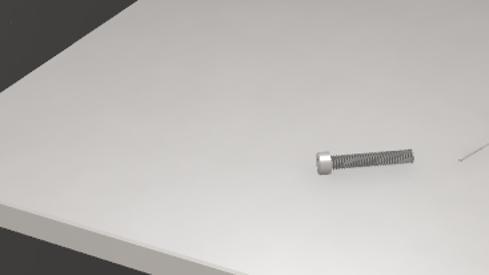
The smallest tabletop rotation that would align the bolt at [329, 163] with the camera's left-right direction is 3 deg.
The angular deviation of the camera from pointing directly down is 58 deg.
